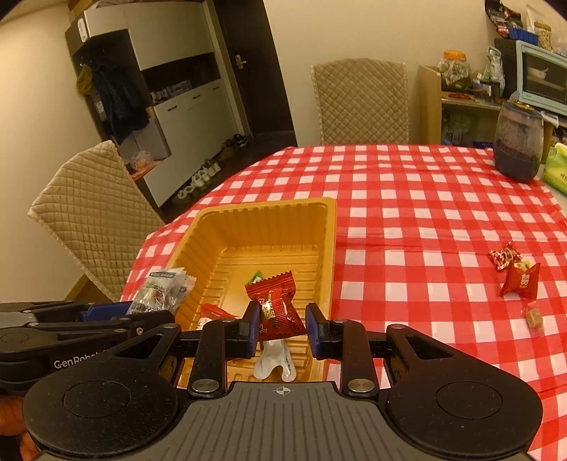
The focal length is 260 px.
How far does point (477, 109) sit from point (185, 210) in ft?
7.444

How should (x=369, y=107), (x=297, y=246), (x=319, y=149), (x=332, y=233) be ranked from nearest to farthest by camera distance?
(x=332, y=233)
(x=297, y=246)
(x=319, y=149)
(x=369, y=107)

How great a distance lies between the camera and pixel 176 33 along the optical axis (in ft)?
6.108

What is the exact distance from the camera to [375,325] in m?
0.278

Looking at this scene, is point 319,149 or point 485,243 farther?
point 319,149

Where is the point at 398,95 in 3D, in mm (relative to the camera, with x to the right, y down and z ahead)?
(517, -668, 968)

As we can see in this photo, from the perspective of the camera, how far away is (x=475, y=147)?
1048mm

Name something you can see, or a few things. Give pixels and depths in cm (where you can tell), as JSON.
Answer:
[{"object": "green-wrapped sweet", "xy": [255, 277]}, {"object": "red candy", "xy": [278, 306], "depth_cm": 14.1}]

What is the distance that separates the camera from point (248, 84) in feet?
9.281

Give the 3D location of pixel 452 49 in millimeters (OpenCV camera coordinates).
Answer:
(847, -976, 836)

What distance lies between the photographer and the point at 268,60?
2.535m

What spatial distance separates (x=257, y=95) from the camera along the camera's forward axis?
2.902m

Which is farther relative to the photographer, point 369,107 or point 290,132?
point 290,132

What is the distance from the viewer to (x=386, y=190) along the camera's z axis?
46.4 cm

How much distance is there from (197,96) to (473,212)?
2.765 metres

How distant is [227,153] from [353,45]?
2034 mm

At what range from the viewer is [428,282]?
0.982 ft

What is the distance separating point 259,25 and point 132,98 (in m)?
1.707
